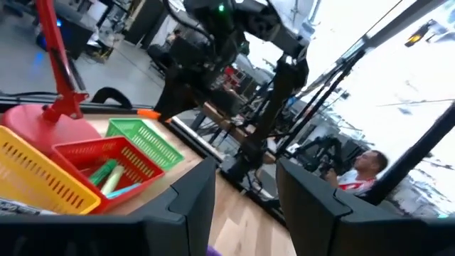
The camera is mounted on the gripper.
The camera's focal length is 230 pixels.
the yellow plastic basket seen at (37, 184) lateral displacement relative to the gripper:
24.2 centimeters left.
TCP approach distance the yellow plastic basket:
13.8 centimeters.
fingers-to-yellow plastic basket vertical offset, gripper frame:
10.1 centimeters down.
